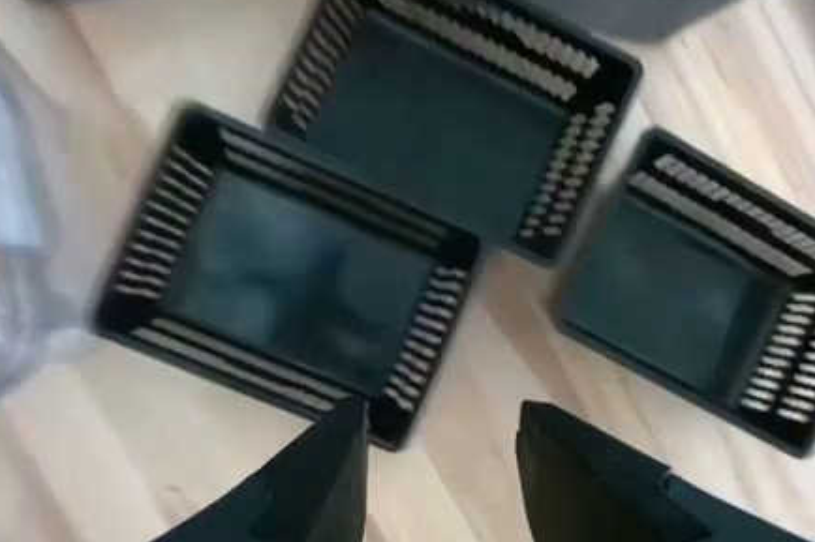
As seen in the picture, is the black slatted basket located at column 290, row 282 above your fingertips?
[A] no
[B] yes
[B] yes
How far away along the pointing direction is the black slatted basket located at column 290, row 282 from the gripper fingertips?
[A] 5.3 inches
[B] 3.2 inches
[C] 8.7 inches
[C] 8.7 inches
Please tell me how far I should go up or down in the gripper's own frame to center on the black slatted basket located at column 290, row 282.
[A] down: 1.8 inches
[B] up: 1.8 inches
[A] down: 1.8 inches
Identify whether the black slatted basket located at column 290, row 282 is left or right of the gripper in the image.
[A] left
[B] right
[A] left
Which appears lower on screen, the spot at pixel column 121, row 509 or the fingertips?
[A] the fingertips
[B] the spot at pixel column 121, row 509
[B] the spot at pixel column 121, row 509
